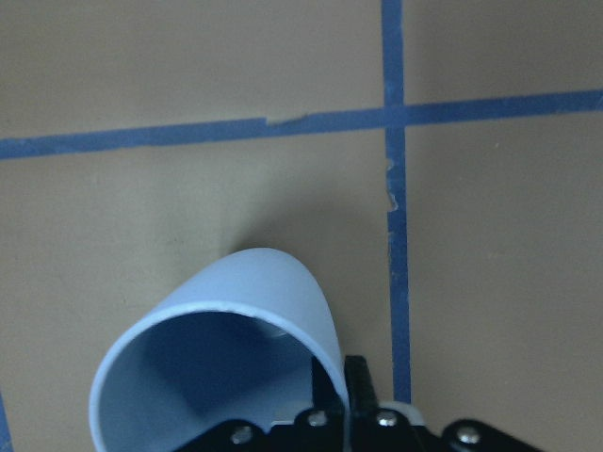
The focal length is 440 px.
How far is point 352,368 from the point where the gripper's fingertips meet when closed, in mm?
18

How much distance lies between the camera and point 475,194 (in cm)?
22.1

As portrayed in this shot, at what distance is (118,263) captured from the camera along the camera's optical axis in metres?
0.237

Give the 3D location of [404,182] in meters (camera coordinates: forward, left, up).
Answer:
(0.221, -0.051, 0.023)

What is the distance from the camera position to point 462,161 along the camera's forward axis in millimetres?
218

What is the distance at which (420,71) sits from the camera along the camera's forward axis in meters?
0.210

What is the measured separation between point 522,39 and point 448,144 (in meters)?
0.058

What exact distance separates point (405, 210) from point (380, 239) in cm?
2.0

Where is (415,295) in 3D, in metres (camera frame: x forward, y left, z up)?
(0.233, -0.060, -0.036)

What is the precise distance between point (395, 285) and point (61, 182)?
184 millimetres

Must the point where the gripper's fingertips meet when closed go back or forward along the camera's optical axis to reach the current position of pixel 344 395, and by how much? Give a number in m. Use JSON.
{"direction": "back", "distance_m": 0.034}

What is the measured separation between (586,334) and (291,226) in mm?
168

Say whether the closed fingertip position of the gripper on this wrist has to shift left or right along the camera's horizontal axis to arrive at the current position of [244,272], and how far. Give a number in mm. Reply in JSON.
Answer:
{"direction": "left", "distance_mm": 35}

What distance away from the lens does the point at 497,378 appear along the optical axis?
24.1 centimetres

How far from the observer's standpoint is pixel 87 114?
22.1cm

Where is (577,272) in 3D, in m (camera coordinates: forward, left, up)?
(0.227, -0.142, -0.023)

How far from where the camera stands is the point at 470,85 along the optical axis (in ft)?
0.691

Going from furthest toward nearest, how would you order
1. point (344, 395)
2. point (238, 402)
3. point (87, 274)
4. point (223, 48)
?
point (87, 274) → point (223, 48) → point (238, 402) → point (344, 395)

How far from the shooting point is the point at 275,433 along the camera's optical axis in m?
0.114

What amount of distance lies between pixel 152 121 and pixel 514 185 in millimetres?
185

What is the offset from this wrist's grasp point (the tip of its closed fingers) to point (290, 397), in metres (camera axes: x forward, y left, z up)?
(0.026, 0.018, -0.015)

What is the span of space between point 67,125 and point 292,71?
0.388 ft

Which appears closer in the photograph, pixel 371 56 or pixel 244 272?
pixel 244 272

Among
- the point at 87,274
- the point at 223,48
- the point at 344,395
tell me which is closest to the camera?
the point at 344,395

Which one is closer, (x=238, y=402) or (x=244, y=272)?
(x=244, y=272)

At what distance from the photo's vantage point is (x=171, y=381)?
174 millimetres
